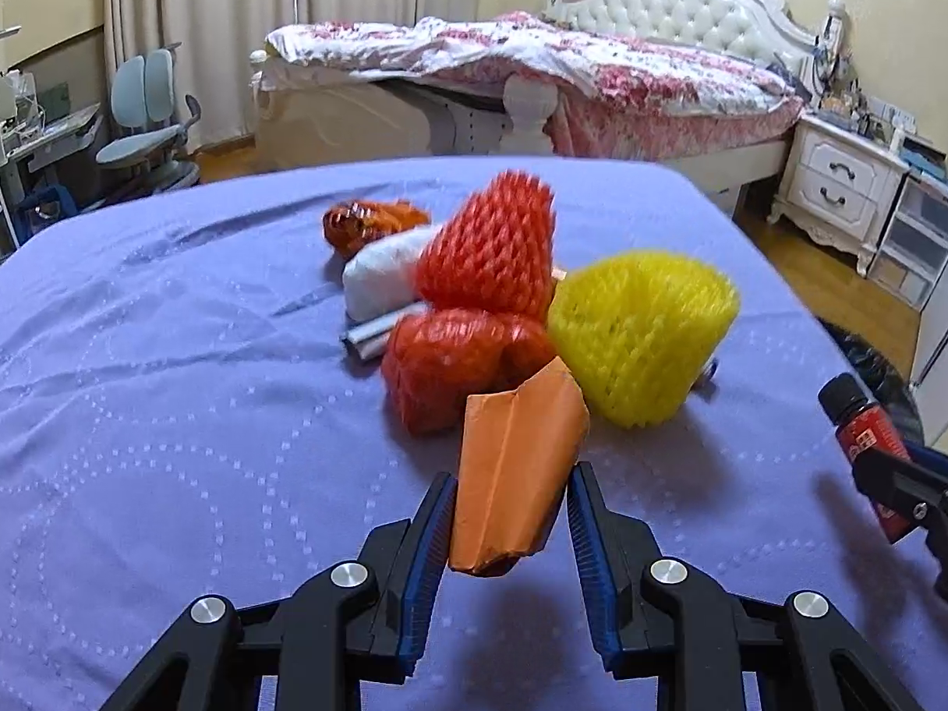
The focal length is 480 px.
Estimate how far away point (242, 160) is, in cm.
219.3
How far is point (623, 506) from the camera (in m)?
0.17
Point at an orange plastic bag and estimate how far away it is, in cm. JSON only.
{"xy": [442, 357], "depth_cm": 17.2}
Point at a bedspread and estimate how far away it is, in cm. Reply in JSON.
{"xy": [645, 100], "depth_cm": 88.9}
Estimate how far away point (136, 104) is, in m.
1.53
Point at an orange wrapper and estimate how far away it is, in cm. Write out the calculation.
Pixel: (520, 438)
Edges: (460, 460), (568, 473)
Size in the image = √((568 − 460)² + (473 − 460)²) = 109 px
Real size ≈ 2.7 cm
Depth = focal length × real size / size in the image = 480 × 2.7 / 109 = 11.9 cm
